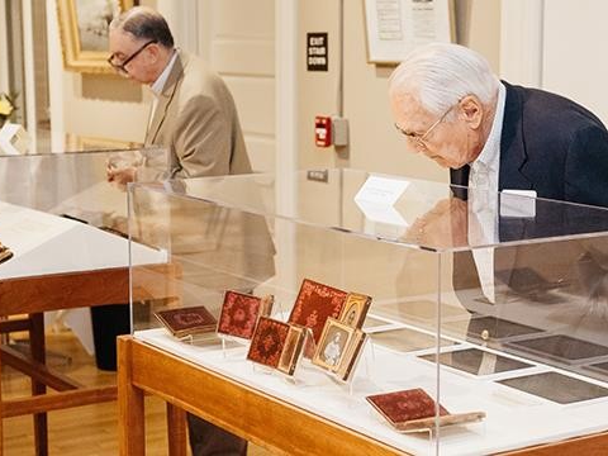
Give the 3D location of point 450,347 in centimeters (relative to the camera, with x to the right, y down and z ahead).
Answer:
(25, 20, 223)

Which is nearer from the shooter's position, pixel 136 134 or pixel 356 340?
pixel 356 340

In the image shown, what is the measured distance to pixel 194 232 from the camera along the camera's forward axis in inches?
122

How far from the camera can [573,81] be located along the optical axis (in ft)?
14.7

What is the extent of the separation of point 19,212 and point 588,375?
246cm

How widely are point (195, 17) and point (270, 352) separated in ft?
15.5

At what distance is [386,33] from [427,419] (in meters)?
3.36

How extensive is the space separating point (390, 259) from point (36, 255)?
2.20 metres

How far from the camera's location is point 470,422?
2184mm

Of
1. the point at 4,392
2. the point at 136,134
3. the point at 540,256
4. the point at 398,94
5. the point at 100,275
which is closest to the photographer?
the point at 540,256

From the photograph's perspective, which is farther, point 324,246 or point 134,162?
point 134,162

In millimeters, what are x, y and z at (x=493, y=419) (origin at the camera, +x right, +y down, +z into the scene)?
(321, 326, 2220)

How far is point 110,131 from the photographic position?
8.23m

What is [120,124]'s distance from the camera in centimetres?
807

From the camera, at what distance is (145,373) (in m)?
3.07

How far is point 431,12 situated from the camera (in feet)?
16.6

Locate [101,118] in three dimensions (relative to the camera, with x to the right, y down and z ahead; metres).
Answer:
(-1.26, -0.68, 8.27)

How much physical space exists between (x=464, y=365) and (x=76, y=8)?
20.9 feet

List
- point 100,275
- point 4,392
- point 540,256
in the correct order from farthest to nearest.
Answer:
point 4,392, point 100,275, point 540,256

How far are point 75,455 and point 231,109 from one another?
1.61 meters

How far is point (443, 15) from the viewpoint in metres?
5.00

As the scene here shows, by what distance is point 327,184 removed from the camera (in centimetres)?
310

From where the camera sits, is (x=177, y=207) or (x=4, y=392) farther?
(x=4, y=392)
